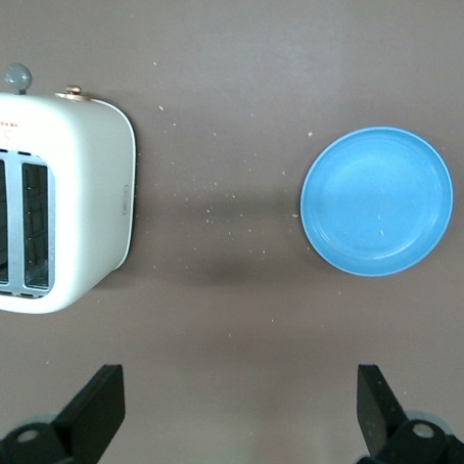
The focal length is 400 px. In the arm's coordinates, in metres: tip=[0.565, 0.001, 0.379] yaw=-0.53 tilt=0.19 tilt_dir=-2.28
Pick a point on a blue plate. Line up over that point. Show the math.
Blue plate: pixel (377, 201)
Going straight down, the gripper lands at: (268, 191)
Gap right in the picture ≈ 0.146 m
Gap up in the picture ≈ -0.016 m
Picture right, in the arm's axes = (cos(yaw), sin(yaw)) = (cos(-0.53), sin(-0.53)) = (0.863, -0.506)
Picture up, in the arm's axes = (-sin(yaw), cos(yaw)) = (0.506, 0.863)
Move = gap right × picture right + gap up × picture up = 0.146 × (0.863, -0.506) + (-0.016) × (0.506, 0.863) = (0.118, -0.088) m
Goal = tip + move = (0.565, 0.001) + (0.118, -0.088) = (0.683, -0.087) m
Length of the move = √(0.118² + (-0.088)²) = 0.147 m
Lined up to begin with (within 0.02 m)? 0.147 ≥ 0.02, so no
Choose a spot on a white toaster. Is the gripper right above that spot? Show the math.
White toaster: pixel (38, 214)
Going straight down, the gripper lands at: (268, 191)
Gap right in the picture ≈ -0.237 m
Gap up in the picture ≈ 0.007 m (as if seen from straight overhead; perspective puts the point's pixel below the landing spot)
Picture right, in the arm's axes = (cos(yaw), sin(yaw)) = (cos(-0.53), sin(-0.53)) = (0.863, -0.506)
Picture up, in the arm's axes = (-sin(yaw), cos(yaw)) = (0.506, 0.863)
Move = gap right × picture right + gap up × picture up = -0.237 × (0.863, -0.506) + 0.007 × (0.506, 0.863) = (-0.201, 0.126) m
Goal = tip + move = (0.565, 0.001) + (-0.201, 0.126) = (0.364, 0.127) m
Length of the move = √((-0.201)² + 0.126²) = 0.237 m
Lined up (within 0.02 m)? 0.237 ≥ 0.02, so no
